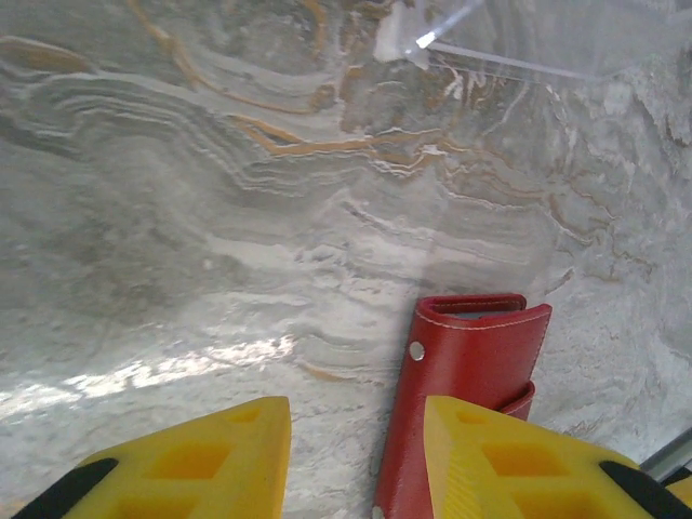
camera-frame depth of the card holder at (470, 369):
15.3 cm.
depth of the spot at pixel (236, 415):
7.9 cm.
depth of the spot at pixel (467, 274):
17.5 cm.
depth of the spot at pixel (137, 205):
10.3 cm.
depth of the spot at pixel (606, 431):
30.5 cm.
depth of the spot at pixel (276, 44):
11.0 cm.
